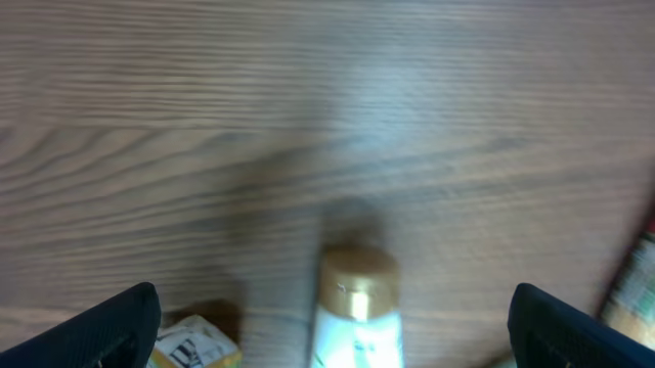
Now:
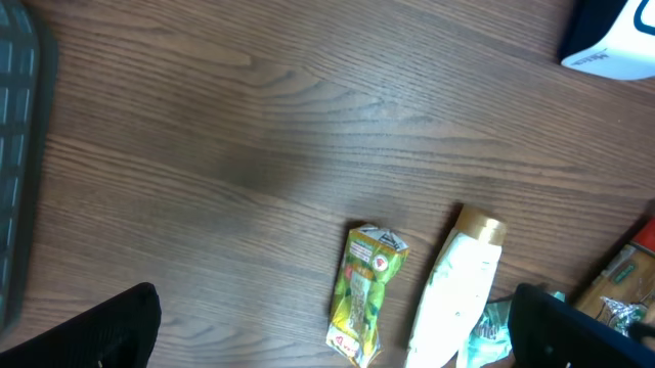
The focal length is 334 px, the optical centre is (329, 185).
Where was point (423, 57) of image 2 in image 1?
[187, 50]
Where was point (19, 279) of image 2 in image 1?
out of view
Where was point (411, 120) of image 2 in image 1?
[204, 145]
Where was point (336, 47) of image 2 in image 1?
[56, 77]
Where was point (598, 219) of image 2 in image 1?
[577, 211]
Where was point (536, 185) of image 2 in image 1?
[447, 186]
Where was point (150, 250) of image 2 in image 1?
out of view
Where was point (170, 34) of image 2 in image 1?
out of view
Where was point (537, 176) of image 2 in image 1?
[443, 171]
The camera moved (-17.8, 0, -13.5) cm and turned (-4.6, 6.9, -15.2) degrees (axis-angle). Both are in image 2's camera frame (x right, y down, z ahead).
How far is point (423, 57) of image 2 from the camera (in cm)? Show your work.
In image 1: (187, 50)
Lens distortion: small
With the camera's turn undone = (187, 50) rotated by (4.6, -6.9, 15.2) degrees = (179, -33)
Parallax in x = 179 - 423 = -244 px
Pixels from centre = 179 - 329 = -150 px
Depth = (focal length · move right - pixels from centre · move ahead) / parallax = (334 · (-17.8) - (-150) · (-13.5)) / (-244) = (-5945.2 - 2025) / (-244) = -7970.2 / (-244) = 32.7 cm
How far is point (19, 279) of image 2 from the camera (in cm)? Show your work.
In image 1: out of view, so can't triangulate
Estimated depth ≈ 32.8 cm
